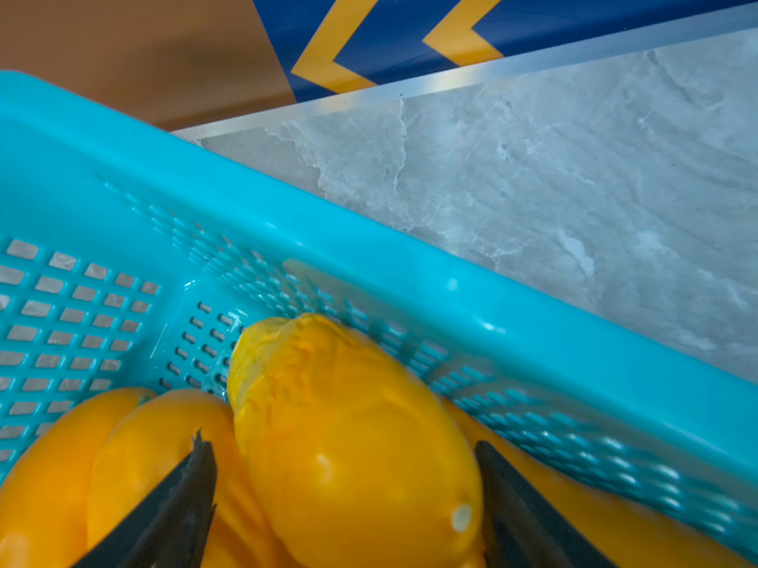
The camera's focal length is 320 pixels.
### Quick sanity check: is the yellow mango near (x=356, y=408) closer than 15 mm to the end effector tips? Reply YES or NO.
NO

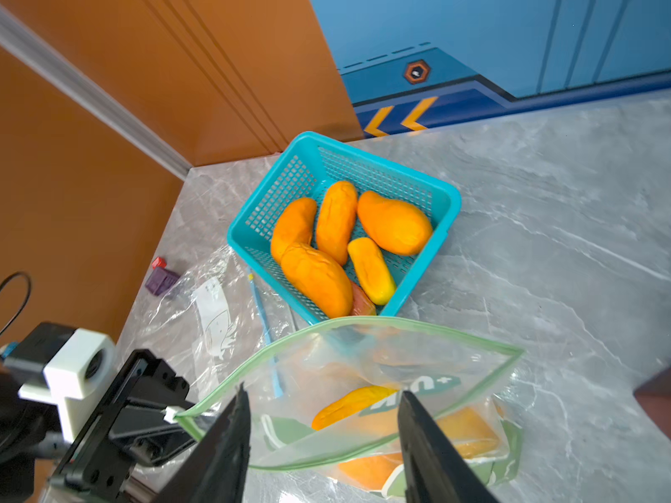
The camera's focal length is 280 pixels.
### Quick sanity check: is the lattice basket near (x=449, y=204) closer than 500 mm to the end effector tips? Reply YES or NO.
YES

